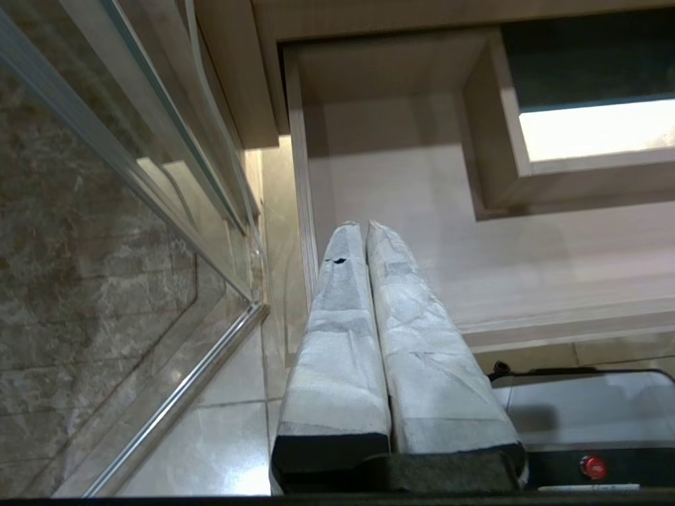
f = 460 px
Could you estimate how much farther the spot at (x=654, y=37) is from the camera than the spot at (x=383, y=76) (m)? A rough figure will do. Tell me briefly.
Roughly 0.13 metres farther from the camera.
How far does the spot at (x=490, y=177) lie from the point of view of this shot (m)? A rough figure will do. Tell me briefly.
About 0.62 metres.
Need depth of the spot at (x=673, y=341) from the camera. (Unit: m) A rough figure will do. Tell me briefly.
0.85 metres, roughly.
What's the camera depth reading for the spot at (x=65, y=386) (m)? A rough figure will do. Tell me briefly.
Looks like 0.74 metres.
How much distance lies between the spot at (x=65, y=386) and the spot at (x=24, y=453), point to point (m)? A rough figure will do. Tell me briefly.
approx 0.12 metres
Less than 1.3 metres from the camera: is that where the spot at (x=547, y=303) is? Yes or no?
yes
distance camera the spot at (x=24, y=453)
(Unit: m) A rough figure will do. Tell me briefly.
Somewhere near 0.71 metres.
